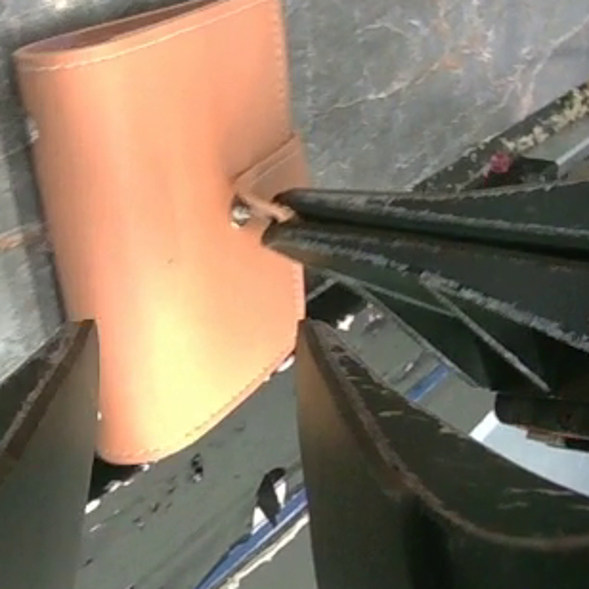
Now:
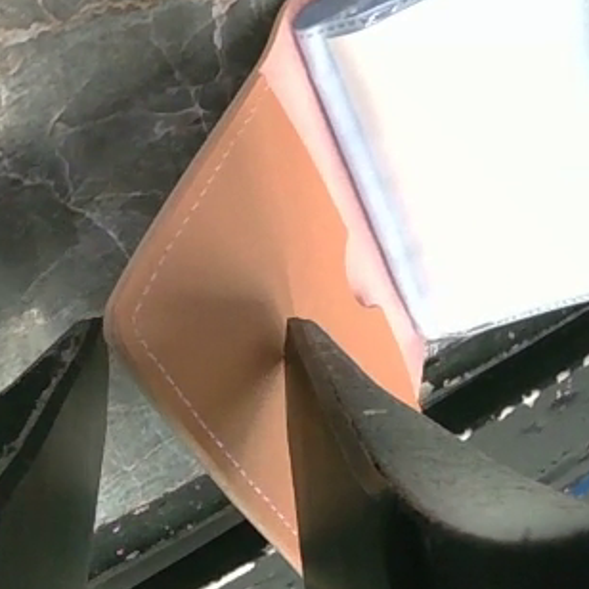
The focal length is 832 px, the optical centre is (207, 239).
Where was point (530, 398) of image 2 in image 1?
[346, 323]
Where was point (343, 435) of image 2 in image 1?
on the gripper
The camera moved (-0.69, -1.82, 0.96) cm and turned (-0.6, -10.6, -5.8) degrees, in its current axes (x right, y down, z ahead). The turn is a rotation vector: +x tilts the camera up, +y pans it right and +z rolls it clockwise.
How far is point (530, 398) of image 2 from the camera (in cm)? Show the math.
In image 1: (346, 323)
Lens distortion: small
Without the rotation = (346, 323) rotated by (0.6, 10.6, 5.8) degrees = (501, 340)
Parallax in y = 340 − 398 = -58 px
Pixels from centre = 340 − 239 = 101 px
Depth = (focal length × move down − pixels from centre × move ahead) ÷ parallax = (832 × (-1.82) − 101 × 0.96) ÷ (-58) = (-1514.24 − 96.96) ÷ (-58) = -1611.2 ÷ (-58) = 27.8 cm
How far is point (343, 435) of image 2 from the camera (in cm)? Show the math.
In image 1: it moves with the camera, so can't triangulate
Depth ≈ 9.3 cm
